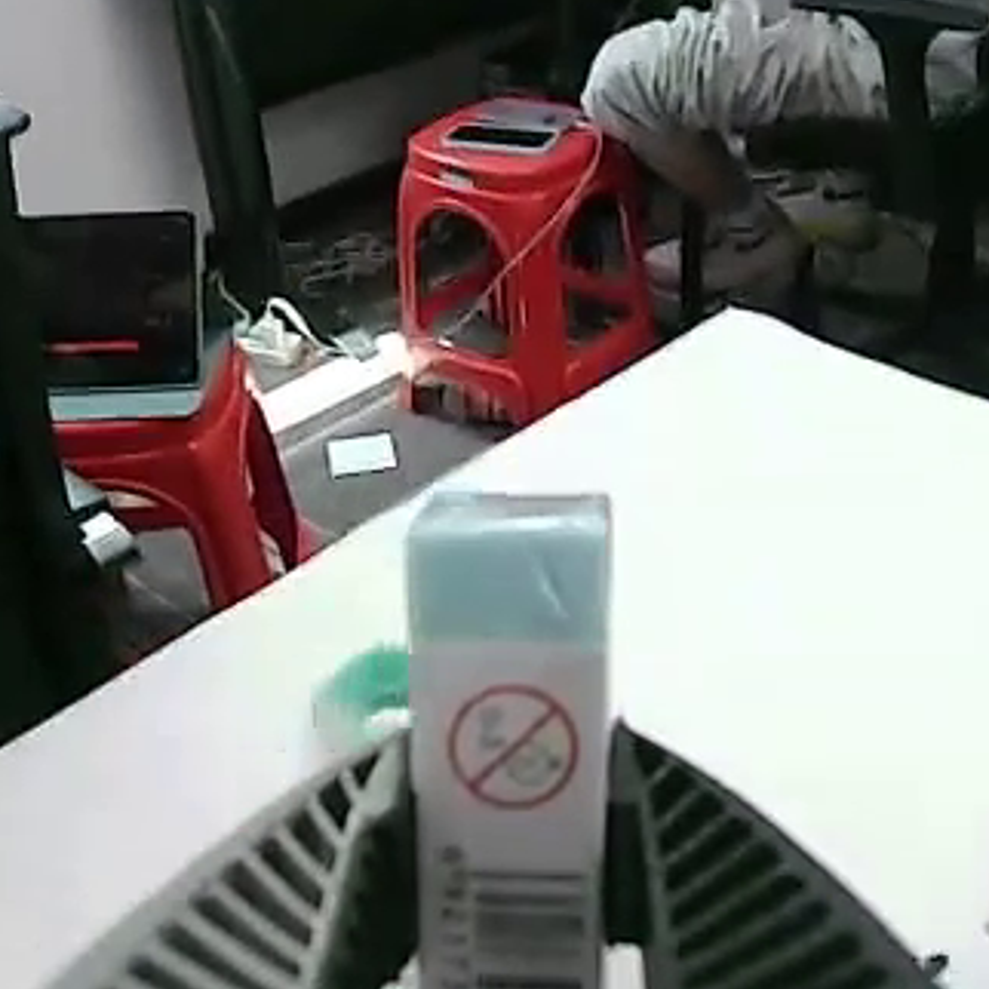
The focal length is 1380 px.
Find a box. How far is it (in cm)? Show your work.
Pixel: (508, 695)
Edge pixels: (419, 856), (603, 856)
Span in pixels = 603 - 419 = 184 px
Physical span ≈ 1.5 cm
Depth = focal length * physical span / span in pixels = 1380 * 1.5 / 184 = 11.2 cm
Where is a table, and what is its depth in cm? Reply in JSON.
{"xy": [932, 542], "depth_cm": 69.0}
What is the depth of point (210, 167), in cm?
250.5
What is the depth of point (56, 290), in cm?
157.8
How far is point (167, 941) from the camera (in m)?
0.10
